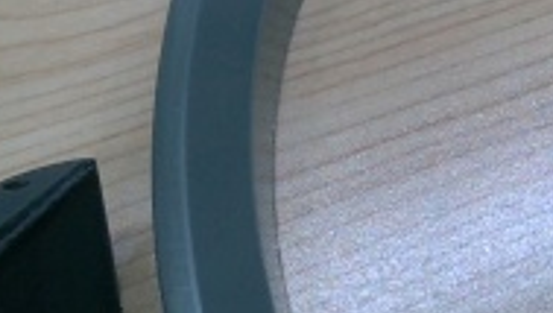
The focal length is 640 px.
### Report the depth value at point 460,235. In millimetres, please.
Estimated at 96mm.

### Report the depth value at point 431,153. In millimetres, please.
Around 103mm.

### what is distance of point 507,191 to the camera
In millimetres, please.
Around 98mm.

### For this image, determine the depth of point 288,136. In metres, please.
About 0.108m.

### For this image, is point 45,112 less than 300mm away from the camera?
yep

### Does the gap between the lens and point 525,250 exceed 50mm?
yep

